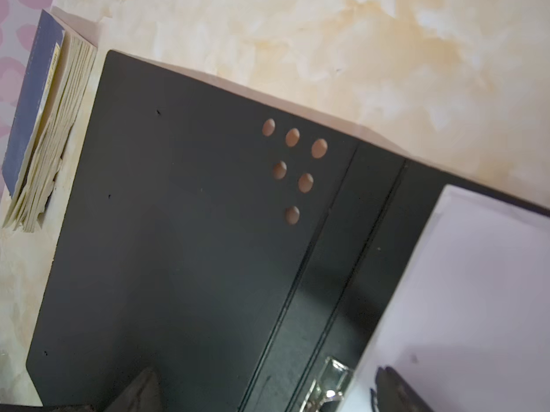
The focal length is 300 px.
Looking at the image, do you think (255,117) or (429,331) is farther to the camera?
(255,117)

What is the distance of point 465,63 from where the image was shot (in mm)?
108

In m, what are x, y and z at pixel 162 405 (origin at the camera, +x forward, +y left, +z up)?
(0.171, 0.067, -0.112)

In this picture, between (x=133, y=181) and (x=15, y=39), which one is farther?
(x=15, y=39)

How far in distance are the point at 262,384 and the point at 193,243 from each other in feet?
0.252

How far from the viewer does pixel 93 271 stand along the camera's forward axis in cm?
22.5

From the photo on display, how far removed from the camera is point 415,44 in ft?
0.386

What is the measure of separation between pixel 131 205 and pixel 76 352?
12.9 cm

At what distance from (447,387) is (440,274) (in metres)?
0.034

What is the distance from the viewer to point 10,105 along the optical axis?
405 mm

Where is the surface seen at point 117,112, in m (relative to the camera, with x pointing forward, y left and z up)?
(0.225, 0.121, 0.067)

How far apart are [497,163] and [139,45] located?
9.24 inches

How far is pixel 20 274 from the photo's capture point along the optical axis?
32.0 cm

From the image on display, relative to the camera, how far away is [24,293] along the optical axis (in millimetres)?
309

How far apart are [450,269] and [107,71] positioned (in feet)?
0.887

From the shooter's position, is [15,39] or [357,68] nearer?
[357,68]

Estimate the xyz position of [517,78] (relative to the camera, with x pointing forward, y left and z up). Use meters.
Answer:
(0.100, -0.078, 0.039)

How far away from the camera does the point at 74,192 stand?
0.844ft

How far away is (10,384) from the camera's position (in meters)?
0.314

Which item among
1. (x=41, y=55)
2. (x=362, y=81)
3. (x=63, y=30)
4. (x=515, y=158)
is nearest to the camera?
(x=515, y=158)

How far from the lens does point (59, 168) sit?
0.282m

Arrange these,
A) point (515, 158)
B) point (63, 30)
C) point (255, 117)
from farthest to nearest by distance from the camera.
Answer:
point (63, 30) > point (255, 117) > point (515, 158)

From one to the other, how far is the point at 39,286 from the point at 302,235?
306 mm
